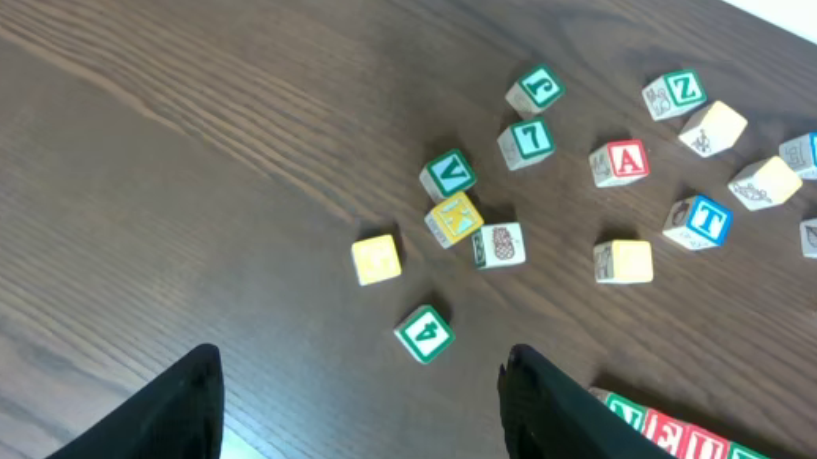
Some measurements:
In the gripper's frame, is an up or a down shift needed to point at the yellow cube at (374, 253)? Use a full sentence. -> In the gripper frame, the vertical direction toward the yellow cube at (374, 253) is down.
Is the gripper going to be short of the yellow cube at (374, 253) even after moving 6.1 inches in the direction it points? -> Yes
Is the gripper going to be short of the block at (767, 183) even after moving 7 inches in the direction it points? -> Yes
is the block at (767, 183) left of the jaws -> No
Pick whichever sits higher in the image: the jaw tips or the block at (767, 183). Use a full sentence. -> In the image, the block at (767, 183) appears higher than the jaw tips.
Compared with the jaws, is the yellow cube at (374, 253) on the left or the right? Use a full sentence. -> The yellow cube at (374, 253) is positioned to the gripper's right.
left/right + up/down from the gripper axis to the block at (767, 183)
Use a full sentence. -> In the gripper frame, pointing the fingers straight at the block at (767, 183) calls for a shift of 12.7 inches to the right and 3.9 inches down.
